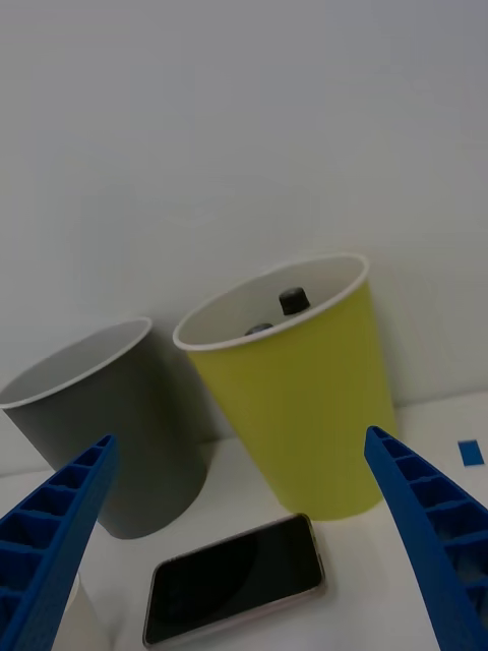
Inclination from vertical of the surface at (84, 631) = 9 degrees
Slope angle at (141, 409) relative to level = 81 degrees
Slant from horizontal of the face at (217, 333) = 76 degrees
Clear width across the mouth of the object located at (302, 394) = 19 centimeters
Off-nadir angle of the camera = 72 degrees
